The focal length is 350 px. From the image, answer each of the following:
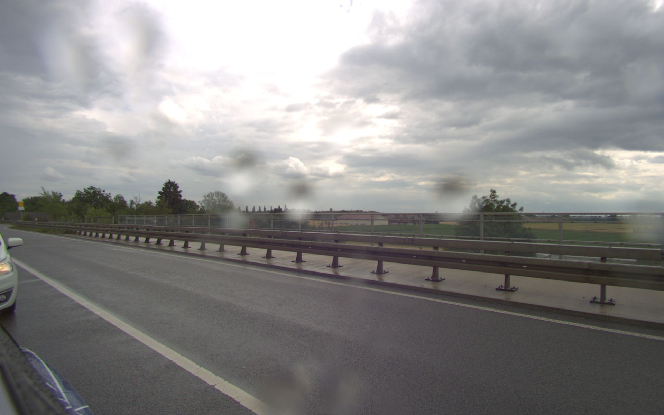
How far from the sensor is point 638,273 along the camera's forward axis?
4.71 meters

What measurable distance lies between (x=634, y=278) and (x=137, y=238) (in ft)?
61.9

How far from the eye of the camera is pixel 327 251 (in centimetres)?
844

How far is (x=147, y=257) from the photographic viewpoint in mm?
11897

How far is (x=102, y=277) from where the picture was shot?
8188mm

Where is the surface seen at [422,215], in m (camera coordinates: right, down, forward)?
(2.94, 0.28, 10.55)

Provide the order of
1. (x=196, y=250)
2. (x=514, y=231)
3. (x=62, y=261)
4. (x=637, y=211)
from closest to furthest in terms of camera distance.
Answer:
(x=637, y=211) → (x=62, y=261) → (x=196, y=250) → (x=514, y=231)

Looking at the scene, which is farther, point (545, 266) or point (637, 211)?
point (637, 211)

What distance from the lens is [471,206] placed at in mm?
34000

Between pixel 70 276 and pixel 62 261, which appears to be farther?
pixel 62 261

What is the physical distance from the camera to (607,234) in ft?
25.0

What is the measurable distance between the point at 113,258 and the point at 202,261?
3925 mm

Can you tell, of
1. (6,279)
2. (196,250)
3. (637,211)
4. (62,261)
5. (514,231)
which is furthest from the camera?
(514,231)

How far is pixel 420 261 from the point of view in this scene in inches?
269

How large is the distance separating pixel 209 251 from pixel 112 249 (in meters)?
5.84

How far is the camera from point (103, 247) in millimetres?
16305

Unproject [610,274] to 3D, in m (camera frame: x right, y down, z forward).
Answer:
(4.02, 0.93, 4.89)

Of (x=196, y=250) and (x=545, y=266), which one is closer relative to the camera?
(x=545, y=266)

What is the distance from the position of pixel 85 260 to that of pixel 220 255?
4.44 meters

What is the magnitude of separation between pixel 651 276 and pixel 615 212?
362 cm

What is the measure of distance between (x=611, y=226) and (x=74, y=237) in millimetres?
27697

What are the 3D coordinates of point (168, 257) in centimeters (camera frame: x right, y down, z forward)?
(-533, 169, 1163)

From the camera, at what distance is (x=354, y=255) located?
7.87 meters
